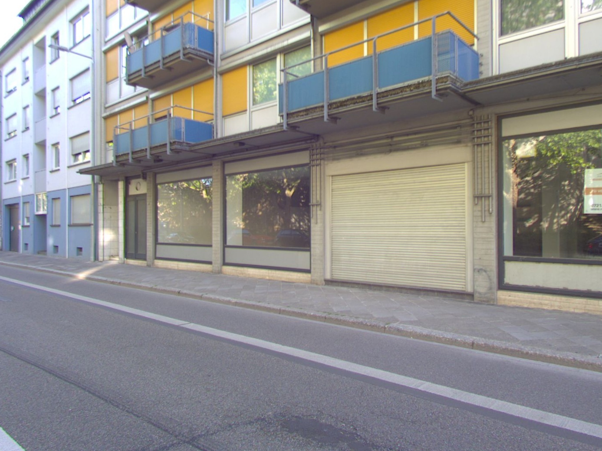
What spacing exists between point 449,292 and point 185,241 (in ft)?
36.7

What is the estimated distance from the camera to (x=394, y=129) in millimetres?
9107

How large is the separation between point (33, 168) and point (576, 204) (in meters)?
26.5

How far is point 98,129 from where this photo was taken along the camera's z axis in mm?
18664

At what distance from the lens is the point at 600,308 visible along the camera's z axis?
6.78 meters

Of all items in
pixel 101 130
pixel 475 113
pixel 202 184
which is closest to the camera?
pixel 475 113

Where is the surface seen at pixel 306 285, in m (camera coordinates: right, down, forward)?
(0.15, 1.43, 10.63)

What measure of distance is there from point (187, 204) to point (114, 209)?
4189 mm

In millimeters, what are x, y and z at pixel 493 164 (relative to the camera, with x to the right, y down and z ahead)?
(3478, -1069, 7781)

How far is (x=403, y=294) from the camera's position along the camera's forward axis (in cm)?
899

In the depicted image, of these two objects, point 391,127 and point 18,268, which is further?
point 18,268

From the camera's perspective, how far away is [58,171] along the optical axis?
21851 millimetres

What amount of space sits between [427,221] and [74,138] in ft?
59.9

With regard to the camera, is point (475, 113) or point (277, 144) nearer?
point (475, 113)

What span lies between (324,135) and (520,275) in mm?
5224

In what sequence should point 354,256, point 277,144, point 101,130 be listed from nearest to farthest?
point 354,256, point 277,144, point 101,130

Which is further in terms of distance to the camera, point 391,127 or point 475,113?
point 391,127

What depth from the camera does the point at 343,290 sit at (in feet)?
32.0

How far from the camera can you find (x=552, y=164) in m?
11.8

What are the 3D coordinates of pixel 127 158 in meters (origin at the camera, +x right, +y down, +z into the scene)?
(-5.63, -2.11, 14.11)

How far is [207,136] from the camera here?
1304 centimetres

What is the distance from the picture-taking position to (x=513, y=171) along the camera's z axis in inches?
323

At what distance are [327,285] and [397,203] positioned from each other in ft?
8.66
